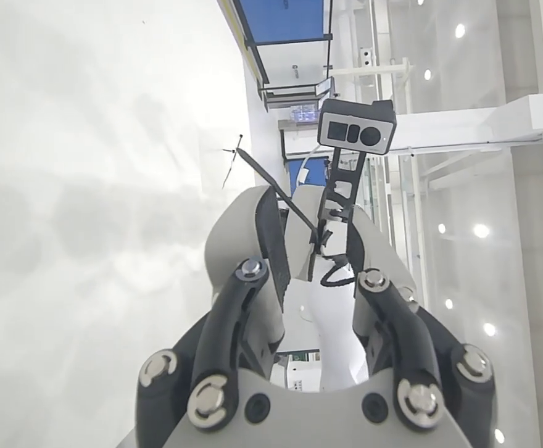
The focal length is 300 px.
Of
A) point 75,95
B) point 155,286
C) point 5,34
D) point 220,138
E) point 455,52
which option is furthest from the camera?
point 455,52

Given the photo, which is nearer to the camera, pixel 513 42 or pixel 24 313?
pixel 24 313

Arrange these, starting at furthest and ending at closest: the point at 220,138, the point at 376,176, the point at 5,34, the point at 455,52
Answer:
the point at 376,176 → the point at 455,52 → the point at 220,138 → the point at 5,34

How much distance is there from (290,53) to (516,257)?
401.1cm

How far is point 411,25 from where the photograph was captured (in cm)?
478.2

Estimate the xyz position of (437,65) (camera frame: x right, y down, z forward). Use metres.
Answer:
(3.020, -2.908, 4.493)

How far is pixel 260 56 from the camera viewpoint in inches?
125.44

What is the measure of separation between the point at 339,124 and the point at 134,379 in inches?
10.38

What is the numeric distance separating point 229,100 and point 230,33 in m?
0.15

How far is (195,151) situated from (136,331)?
23.3 cm

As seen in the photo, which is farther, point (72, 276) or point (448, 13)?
point (448, 13)

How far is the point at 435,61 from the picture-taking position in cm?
451.8

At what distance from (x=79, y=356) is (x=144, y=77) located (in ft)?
0.80

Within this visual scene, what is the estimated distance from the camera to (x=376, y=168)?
570.3 centimetres

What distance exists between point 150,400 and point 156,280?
0.23 metres

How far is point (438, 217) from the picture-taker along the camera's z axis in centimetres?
500.9

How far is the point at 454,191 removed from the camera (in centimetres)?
450.5

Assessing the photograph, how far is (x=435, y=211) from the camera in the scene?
507.2cm

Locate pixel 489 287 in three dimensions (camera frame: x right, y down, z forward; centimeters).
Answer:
(339.0, 100.2, 388.1)

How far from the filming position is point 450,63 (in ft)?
13.67

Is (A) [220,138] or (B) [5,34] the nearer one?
(B) [5,34]

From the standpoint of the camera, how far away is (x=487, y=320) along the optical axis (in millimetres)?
3946

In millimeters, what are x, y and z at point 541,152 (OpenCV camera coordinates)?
(3918, -1041, 3385)
